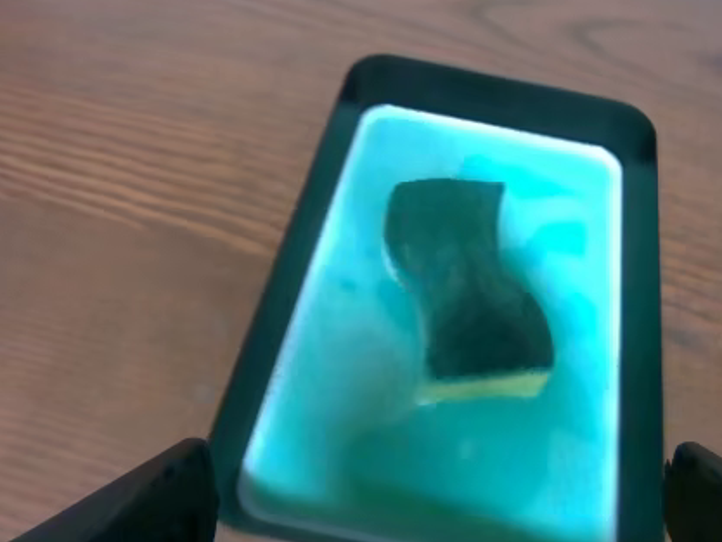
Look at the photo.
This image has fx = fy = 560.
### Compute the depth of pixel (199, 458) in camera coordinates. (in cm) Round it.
It's 10 cm away.

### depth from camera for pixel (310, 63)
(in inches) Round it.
Maybe 16 in.

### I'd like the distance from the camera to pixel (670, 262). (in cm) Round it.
About 31 cm.

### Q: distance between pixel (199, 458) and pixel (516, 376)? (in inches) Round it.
Around 7 in, point to point.

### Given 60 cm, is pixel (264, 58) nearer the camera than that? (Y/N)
Y

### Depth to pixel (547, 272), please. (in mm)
Somewhere near 308 mm.

